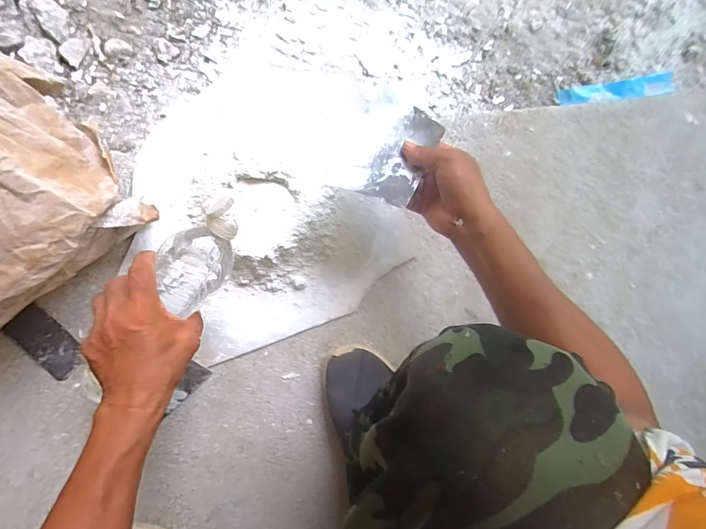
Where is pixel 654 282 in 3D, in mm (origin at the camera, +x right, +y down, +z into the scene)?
(489, 29, 640)

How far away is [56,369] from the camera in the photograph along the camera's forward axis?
54.3 centimetres

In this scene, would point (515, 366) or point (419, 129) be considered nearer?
point (515, 366)

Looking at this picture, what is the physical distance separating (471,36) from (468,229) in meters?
0.630

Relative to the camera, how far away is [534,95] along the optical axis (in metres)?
0.834

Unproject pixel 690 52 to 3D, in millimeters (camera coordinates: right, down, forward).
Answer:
(734, -462, 857)

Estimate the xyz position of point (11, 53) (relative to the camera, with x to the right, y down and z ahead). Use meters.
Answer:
(-0.663, -0.411, 0.767)

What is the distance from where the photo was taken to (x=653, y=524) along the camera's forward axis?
0.511 feet

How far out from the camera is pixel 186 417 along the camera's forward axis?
1.849 feet

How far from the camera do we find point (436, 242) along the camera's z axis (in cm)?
58.7

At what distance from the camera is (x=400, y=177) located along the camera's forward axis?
1.435 ft

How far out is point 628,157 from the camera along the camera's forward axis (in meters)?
0.613

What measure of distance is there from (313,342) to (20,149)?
0.400m

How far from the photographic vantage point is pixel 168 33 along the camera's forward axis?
2.565ft

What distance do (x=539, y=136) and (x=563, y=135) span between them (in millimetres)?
40

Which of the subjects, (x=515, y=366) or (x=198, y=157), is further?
(x=198, y=157)

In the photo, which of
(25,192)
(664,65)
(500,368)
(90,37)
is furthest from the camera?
(664,65)

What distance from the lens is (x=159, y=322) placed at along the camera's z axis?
14.57 inches

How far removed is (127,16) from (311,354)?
75.1 centimetres

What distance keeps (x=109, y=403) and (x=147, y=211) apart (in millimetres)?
229

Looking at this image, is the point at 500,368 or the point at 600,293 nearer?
the point at 500,368

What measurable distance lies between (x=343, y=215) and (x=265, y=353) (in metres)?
0.228

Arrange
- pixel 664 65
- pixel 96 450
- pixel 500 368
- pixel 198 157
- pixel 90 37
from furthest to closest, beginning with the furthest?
pixel 664 65 → pixel 90 37 → pixel 198 157 → pixel 96 450 → pixel 500 368
